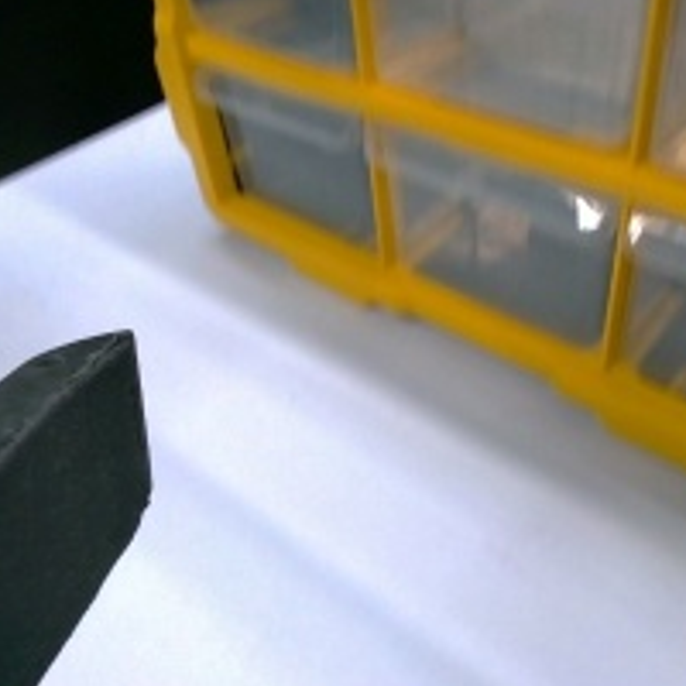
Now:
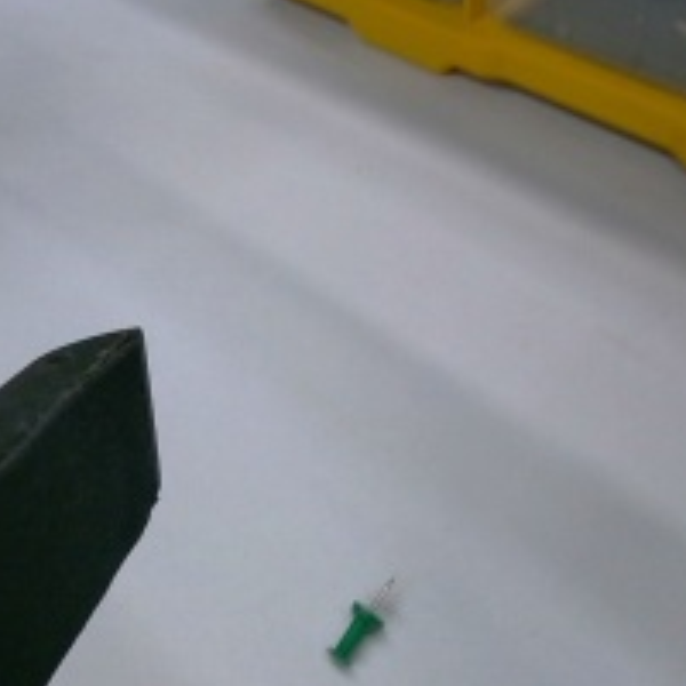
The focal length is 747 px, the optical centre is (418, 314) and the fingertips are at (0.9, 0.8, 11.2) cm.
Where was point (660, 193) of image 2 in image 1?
[541, 417]
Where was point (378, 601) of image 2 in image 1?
out of view
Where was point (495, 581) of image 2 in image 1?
out of view
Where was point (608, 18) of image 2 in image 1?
[492, 273]
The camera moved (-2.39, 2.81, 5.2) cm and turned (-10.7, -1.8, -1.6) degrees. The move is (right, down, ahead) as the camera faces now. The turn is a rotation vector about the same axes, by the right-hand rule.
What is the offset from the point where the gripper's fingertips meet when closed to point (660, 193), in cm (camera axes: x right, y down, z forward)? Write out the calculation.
In image 1: (541, 417)
Lens distortion: small
With the camera's turn undone = (541, 417) rotated by (10.7, 1.8, 1.6) degrees = (563, 281)
Parallax in x = 563 - 660 = -97 px
Pixels from centre = 563 - 418 = 145 px
Depth = (focal length * move right - pixels from centre * move ahead) / parallax = (747 * (-2.39) - 145 * 5.2) / (-97) = (-1785.33 - 754) / (-97) = -2539.33 / (-97) = 26.2 cm
Right of the camera = (x - centre x) * depth / focal length = (660 - 418) * 26.2 / 747 = 8.5 cm
Down from the camera = (y - centre y) * depth / focal length = (193 - 314) * 26.2 / 747 = -4.2 cm
From the fingertips = (right, down, depth) - fingertips = (8.5, -4.2, 26.2) - (0.9, 0.8, 11.2) = (7.6, -5.0, 15.0) cm
Between the fingers? no
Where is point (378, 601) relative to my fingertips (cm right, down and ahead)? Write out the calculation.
In image 1: out of view, so can't triangulate
Depth ~ 17.9 cm
Right of the camera = (x - centre x) * depth / focal length = (378 - 418) * 17.9 / 747 = -1.0 cm
Down from the camera = (y - centre y) * depth / focal length = (601 - 314) * 17.9 / 747 = 6.9 cm
From the fingertips = (right, down, depth) - fingertips = (-1.0, 6.9, 17.9) - (0.9, 0.8, 11.2) = (-1.9, 6.1, 6.7) cm
Between the fingers? no
